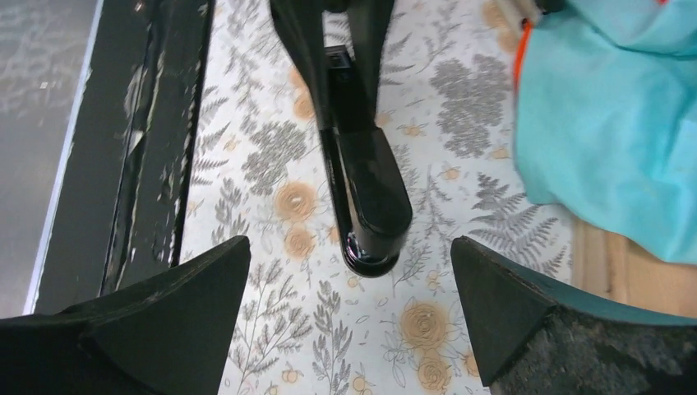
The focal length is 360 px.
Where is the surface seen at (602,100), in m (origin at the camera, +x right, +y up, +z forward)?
(0.234, 0.094, 0.329)

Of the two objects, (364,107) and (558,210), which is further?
(558,210)

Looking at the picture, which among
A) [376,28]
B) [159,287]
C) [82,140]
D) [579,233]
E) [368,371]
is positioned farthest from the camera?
[82,140]

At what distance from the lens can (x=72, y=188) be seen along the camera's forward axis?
0.35 meters

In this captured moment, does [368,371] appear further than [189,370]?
Yes

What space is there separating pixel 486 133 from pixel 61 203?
440 mm

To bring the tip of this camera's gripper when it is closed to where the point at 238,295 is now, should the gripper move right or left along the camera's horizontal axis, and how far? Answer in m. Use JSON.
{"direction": "left", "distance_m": 0.042}

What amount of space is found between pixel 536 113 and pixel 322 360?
318 mm

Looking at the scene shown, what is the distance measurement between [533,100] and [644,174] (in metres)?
0.12

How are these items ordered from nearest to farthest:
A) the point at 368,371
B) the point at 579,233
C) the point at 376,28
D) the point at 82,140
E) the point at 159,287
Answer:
the point at 159,287, the point at 376,28, the point at 368,371, the point at 579,233, the point at 82,140

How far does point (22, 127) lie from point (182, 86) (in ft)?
0.55

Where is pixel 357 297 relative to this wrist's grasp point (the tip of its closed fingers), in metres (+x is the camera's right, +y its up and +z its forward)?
(0.007, -0.072, 0.185)

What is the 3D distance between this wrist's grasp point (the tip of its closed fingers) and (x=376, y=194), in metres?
0.03

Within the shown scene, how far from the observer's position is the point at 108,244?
339 mm

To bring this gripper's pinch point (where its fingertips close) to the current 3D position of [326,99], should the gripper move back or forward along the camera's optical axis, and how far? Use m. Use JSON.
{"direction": "forward", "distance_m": 0.056}

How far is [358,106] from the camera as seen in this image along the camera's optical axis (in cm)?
20.5

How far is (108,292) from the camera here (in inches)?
12.94

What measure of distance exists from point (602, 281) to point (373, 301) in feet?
0.65

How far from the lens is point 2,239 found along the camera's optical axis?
13.37 inches

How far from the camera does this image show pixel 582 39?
0.36m

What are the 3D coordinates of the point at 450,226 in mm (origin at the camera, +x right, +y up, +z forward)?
(97, -25, 353)

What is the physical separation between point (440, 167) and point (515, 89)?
5.11 inches

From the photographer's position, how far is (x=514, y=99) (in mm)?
390

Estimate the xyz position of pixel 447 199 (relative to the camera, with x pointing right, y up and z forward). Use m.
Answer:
(0.097, 0.002, 0.360)

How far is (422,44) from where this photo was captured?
0.41 meters

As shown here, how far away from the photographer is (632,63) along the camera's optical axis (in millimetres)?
327
